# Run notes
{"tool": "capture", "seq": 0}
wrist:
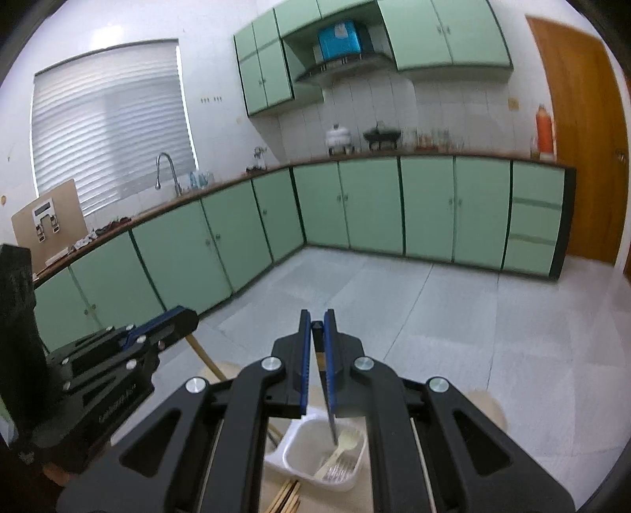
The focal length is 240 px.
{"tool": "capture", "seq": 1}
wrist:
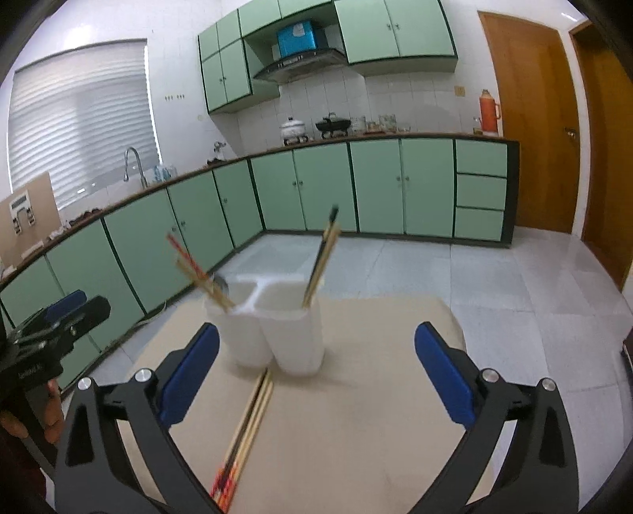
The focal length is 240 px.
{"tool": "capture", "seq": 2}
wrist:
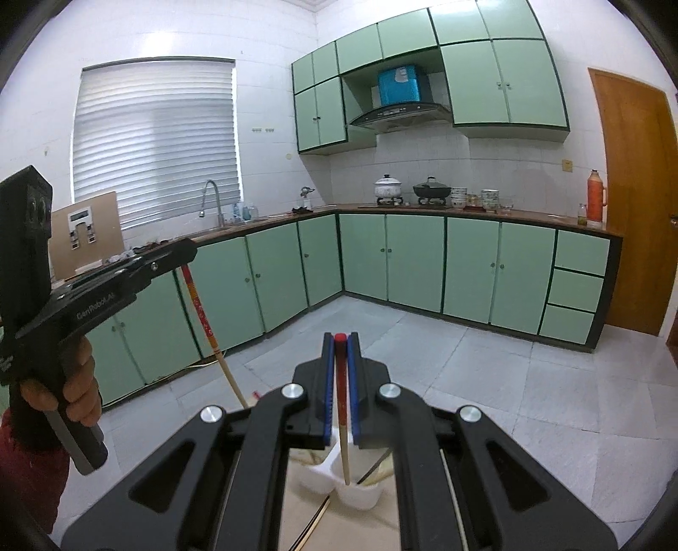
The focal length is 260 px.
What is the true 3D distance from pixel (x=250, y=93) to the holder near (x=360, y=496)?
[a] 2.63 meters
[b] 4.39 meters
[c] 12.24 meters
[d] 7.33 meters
[a]
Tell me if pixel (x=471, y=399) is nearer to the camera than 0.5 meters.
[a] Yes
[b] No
[b]
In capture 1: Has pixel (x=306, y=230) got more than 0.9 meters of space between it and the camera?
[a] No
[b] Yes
[b]
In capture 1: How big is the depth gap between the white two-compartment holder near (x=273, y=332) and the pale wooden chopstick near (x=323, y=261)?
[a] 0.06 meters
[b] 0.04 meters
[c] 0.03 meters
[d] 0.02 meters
[b]
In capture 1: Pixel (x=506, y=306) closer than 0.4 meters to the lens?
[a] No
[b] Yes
[a]
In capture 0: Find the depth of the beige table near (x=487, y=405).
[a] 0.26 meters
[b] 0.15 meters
[a]
